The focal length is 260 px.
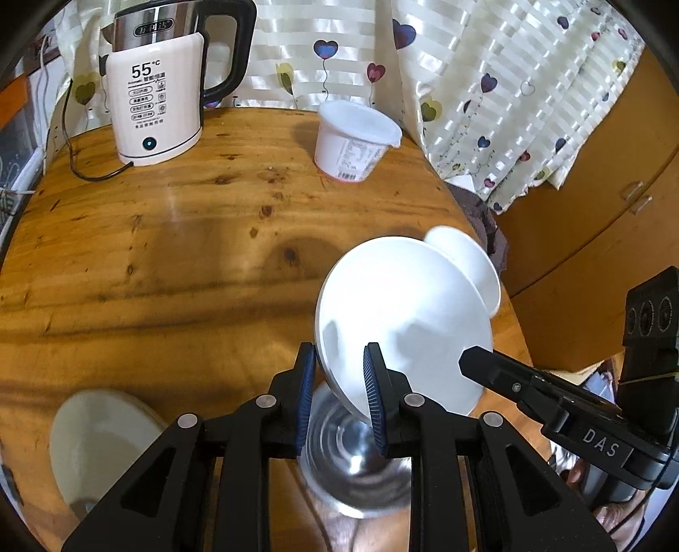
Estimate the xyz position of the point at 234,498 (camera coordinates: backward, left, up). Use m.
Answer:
(-0.040, 0.023, -0.048)

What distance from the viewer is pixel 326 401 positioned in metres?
0.177

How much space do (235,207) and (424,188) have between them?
1.026ft

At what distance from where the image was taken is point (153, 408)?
0.158m

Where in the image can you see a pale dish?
(102, 442)

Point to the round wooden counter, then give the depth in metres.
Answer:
(169, 255), 0.223 metres

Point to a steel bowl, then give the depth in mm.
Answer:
(357, 458), 186 mm

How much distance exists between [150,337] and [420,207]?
391 mm

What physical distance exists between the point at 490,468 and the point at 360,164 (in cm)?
34.4

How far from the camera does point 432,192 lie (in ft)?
1.364

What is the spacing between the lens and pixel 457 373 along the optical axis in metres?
0.147

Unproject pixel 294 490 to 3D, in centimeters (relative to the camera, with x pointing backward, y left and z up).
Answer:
(-16.4, 3.5, -16.9)

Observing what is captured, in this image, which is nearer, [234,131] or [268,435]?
[268,435]

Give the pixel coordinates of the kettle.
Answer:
(156,94)

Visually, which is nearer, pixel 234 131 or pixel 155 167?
pixel 155 167

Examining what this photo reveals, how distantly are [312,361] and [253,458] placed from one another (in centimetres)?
5.6

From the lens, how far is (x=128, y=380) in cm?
15.9

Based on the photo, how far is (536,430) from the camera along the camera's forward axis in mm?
255

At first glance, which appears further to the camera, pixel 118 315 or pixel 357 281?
pixel 118 315

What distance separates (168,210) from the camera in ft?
0.803

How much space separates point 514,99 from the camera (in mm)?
483

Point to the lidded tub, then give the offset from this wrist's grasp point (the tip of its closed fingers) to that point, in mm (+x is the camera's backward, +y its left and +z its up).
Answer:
(354, 144), offset (-157, -21, 207)
